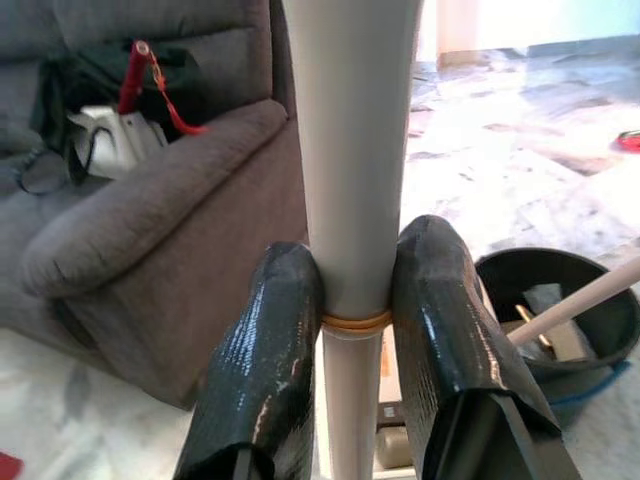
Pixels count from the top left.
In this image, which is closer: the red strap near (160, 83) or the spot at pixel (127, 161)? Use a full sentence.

Comparing the red strap near (160, 83) and the spot at pixel (127, 161), the smaller distance from the camera belongs to the red strap near (160, 83).

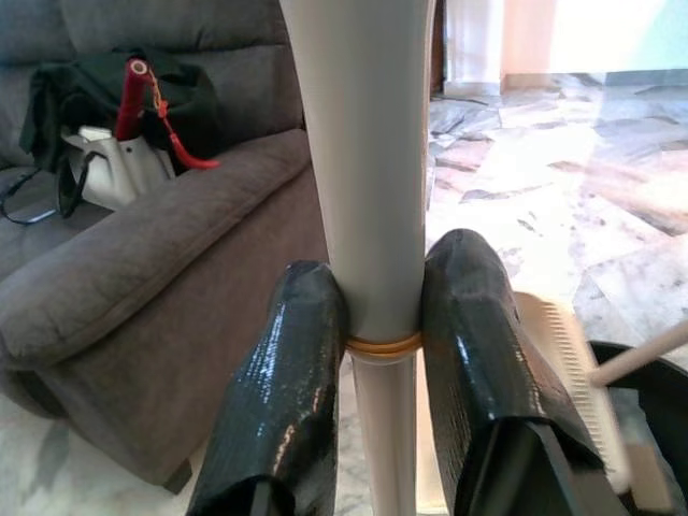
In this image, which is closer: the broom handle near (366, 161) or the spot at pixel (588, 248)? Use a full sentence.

Comparing the broom handle near (366, 161) and the spot at pixel (588, 248), the smaller distance from the camera belongs to the broom handle near (366, 161).

